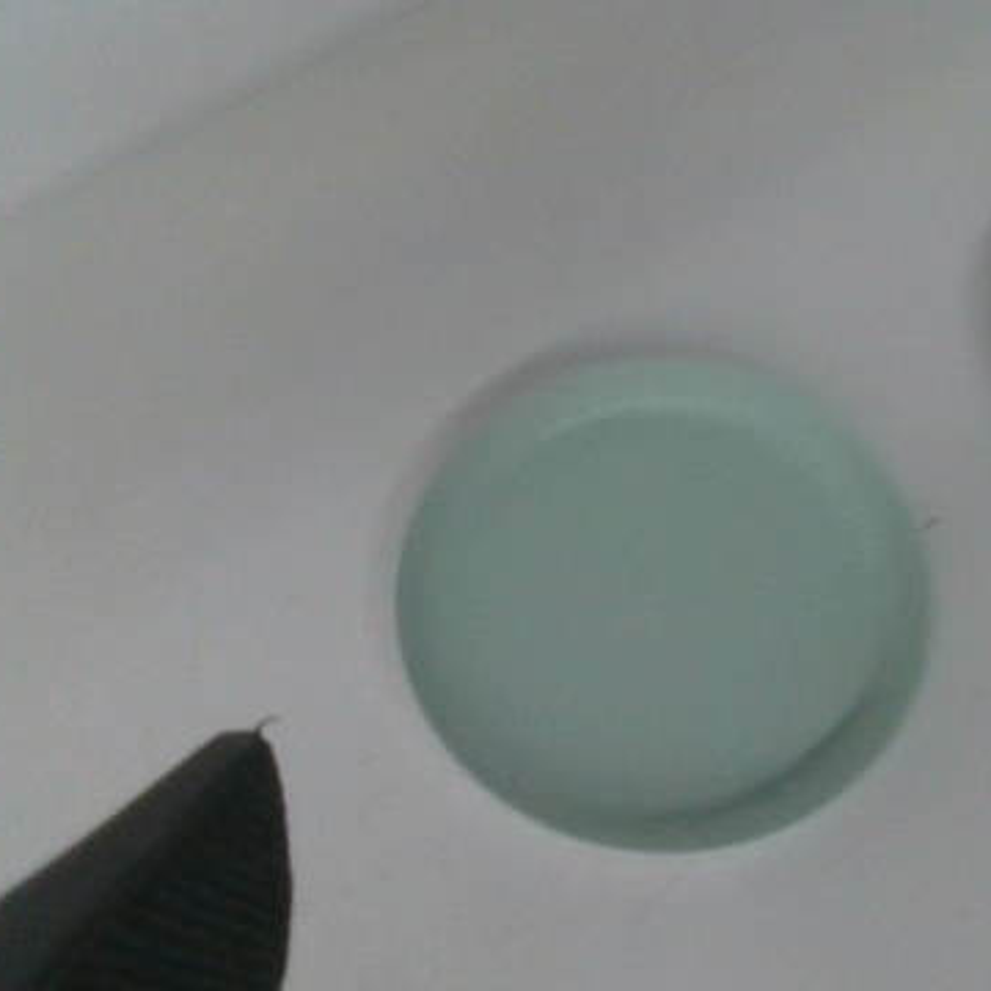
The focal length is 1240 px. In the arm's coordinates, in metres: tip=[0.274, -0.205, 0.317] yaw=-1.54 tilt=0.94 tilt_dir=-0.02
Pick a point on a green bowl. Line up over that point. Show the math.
Green bowl: at (664, 612)
Going straight down, the gripper lands: below the image
Offset right in the image ≈ 0.027 m
Offset up in the image ≈ 0.163 m
Image right, in the arm's axes = (cos(yaw), sin(yaw)) = (cos(-1.54), sin(-1.54)) = (0.031, -1.000)
Image up, in the arm's axes = (-sin(yaw), cos(yaw)) = (1.000, 0.031)
Move = offset right · image right + offset up · image up = 0.027 · (0.031, -1.000) + 0.163 · (1.000, 0.031) = (0.164, -0.022) m
Goal = tip + move = (0.274, -0.205) + (0.164, -0.022) = (0.438, -0.227) m
Length of the move = √(0.164² + (-0.022)²) = 0.165 m
Lined up to begin with (within 0.02 m)? 0.165 ≥ 0.02, so no
